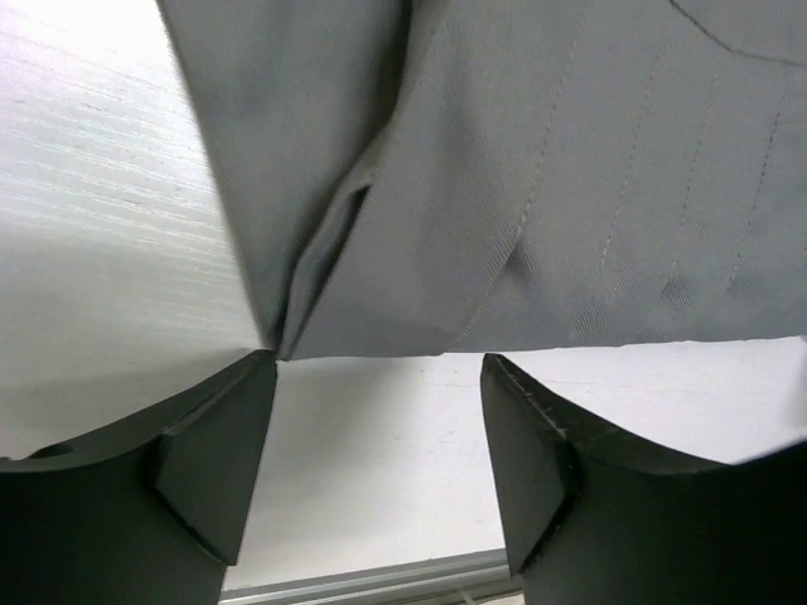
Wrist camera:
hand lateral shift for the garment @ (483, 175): right 3.2 centimetres
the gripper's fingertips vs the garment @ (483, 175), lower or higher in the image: lower
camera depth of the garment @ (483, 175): 14.6 centimetres
